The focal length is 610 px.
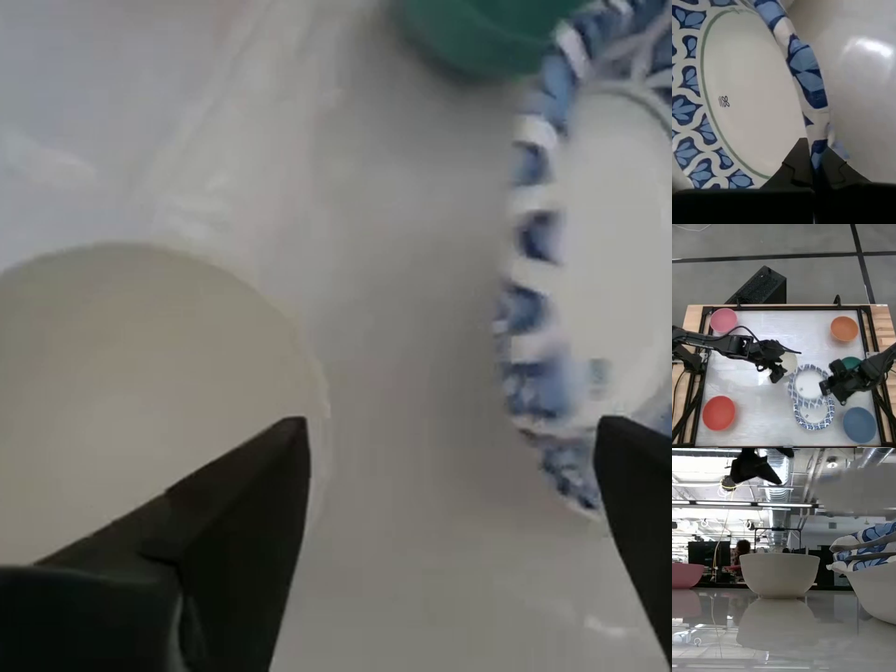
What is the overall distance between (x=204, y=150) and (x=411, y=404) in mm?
197

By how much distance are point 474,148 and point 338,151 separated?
0.10 m

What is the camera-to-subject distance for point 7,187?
33.4 centimetres

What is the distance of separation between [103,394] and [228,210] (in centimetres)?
12.8

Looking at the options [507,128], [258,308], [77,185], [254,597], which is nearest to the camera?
[254,597]

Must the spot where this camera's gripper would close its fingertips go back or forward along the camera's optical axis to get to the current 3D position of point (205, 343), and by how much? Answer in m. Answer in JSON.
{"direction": "forward", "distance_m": 0.189}

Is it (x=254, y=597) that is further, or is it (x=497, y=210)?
(x=497, y=210)

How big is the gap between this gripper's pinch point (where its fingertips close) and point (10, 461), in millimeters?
229

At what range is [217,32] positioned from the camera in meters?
0.40

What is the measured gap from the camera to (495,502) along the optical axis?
0.36m

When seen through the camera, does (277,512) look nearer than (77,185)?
Yes

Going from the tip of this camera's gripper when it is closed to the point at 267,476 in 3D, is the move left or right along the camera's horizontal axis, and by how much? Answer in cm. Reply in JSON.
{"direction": "left", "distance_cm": 3.0}

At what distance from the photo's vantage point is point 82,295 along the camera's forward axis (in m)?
0.27

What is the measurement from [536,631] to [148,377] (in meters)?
0.27

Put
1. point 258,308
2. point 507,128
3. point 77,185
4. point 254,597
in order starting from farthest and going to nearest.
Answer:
point 507,128 → point 77,185 → point 258,308 → point 254,597

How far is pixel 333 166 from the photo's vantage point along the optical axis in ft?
1.28

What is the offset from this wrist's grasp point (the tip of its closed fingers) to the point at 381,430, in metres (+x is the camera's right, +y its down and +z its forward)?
(0.007, 0.036, 0.254)

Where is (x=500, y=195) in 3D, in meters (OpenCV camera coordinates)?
(0.118, -0.100, 0.420)

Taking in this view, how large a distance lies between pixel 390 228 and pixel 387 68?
12.5cm

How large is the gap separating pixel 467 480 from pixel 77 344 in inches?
8.94

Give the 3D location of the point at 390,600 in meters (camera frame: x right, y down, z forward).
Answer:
(0.031, 0.147, 0.332)

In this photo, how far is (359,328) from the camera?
371 mm

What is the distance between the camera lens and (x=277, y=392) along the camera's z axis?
0.29 metres

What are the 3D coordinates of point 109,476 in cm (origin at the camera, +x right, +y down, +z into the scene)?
(-10.7, 6.7, 29.9)

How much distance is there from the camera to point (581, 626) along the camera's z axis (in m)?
0.35

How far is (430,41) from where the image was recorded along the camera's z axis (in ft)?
1.25

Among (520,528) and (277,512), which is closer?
(277,512)
